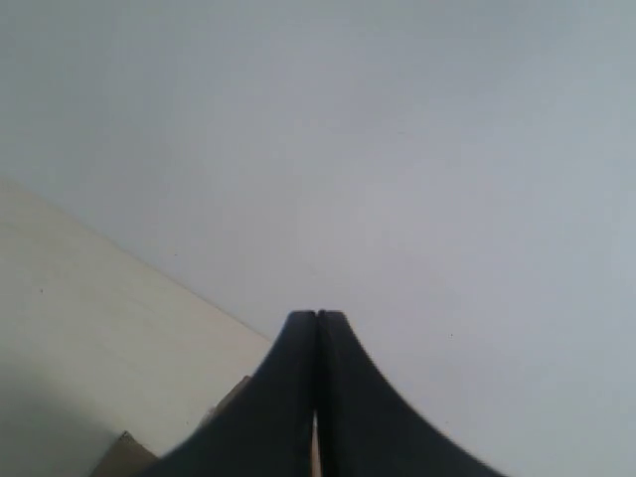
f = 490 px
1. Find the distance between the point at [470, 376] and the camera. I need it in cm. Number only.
75.7
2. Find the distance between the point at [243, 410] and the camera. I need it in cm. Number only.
7.4
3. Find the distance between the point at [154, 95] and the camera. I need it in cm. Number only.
61.1
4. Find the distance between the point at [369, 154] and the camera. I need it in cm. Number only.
64.6
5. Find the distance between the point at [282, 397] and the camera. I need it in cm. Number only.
7.8
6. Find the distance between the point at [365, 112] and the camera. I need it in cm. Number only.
62.6
